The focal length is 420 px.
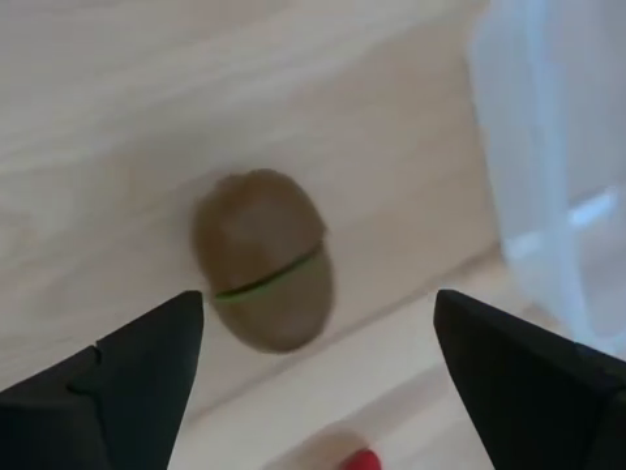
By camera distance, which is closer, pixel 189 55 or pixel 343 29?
pixel 189 55

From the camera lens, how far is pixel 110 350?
6.9 centimetres

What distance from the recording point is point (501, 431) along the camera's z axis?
82mm

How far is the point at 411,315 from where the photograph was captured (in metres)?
0.22

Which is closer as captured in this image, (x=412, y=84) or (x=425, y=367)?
(x=412, y=84)

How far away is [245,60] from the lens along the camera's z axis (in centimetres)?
16.6

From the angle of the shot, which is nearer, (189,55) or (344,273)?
(189,55)

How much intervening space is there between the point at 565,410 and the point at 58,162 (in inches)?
6.44

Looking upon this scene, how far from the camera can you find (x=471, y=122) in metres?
0.21

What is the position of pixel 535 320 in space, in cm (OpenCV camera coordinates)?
(13.2, 5.1, 25.8)

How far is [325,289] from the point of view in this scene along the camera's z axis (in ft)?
0.50

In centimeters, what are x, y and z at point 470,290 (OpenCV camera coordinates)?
(8.4, 3.0, 23.3)

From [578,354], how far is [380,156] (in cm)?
13.7

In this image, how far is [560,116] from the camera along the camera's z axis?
0.23 m

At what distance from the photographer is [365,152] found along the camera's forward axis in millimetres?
194

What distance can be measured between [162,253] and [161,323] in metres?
0.09

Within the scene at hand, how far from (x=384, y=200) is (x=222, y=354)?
0.10 metres
